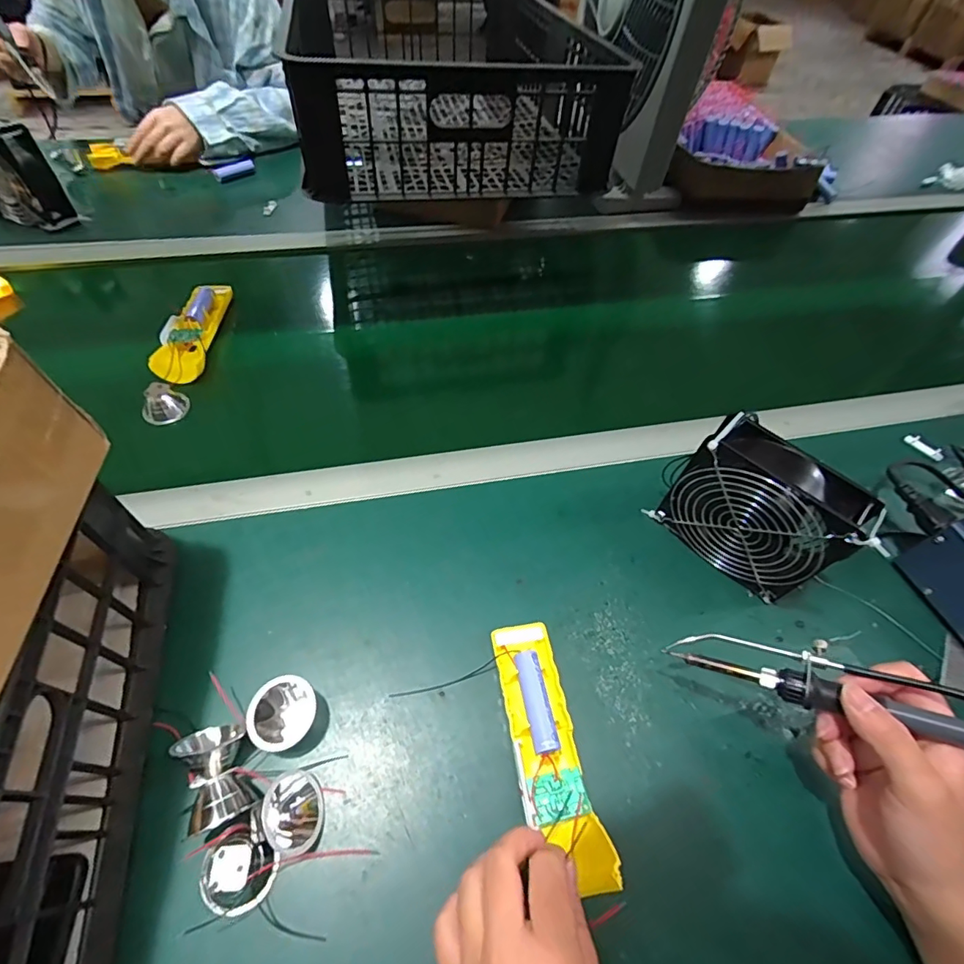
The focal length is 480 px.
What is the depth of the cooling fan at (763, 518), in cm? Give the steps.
Opposite edges: (691, 455), (845, 559)
Physical size: about 15.2 cm
Size in pixels = sqrt((845 - 691)^2 + (559 - 455)^2) = 186 px
Distance = focal length * physical size / size in pixels = 480 * 15.2 / 186 = 39.2 cm
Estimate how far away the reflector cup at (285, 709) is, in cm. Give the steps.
Opposite edges: (280, 675), (280, 753)
Physical size: about 5.3 cm
Size in pixels = 753 - 675 = 78 px
Distance = focal length * physical size / size in pixels = 480 * 5.3 / 78 = 32.6 cm
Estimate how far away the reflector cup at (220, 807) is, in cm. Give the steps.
Opposite edges: (188, 833), (262, 793)
Physical size: about 5.2 cm
Size in pixels = sqrt((262 - 188)^2 + (833 - 793)^2) = 84 px
Distance = focal length * physical size / size in pixels = 480 * 5.2 / 84 = 29.7 cm
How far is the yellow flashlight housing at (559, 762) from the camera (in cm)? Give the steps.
Opposite edges: (504, 627), (591, 898)
Physical size: about 19.0 cm
Size in pixels = sqrt((591 - 504)^2 + (898 - 627)^2) = 285 px
Distance = focal length * physical size / size in pixels = 480 * 19.0 / 285 = 32.0 cm
